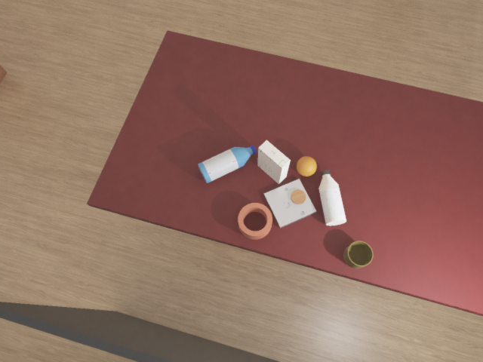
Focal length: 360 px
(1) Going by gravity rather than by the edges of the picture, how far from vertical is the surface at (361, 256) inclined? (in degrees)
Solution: 89
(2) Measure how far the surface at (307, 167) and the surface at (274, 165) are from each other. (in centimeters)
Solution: 12
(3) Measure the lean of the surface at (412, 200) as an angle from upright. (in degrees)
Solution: 90
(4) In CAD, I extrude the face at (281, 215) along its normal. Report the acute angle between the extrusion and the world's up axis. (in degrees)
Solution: 0
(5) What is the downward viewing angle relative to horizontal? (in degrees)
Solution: 69
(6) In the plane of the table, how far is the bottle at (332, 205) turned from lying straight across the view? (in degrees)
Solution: 84
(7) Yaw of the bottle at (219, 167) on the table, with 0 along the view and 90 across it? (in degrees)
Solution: 66
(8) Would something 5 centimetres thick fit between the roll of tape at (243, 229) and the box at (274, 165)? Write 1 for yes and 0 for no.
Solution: 1
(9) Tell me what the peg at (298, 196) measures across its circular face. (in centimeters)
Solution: 5
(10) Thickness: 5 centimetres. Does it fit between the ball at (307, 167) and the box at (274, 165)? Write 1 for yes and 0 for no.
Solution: 0
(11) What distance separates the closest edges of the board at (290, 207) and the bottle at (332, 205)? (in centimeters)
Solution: 2
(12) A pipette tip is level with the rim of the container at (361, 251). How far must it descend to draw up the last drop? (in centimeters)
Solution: 5
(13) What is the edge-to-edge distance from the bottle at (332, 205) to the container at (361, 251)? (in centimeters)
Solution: 7
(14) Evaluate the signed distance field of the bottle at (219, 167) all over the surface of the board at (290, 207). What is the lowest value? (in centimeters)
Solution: 12
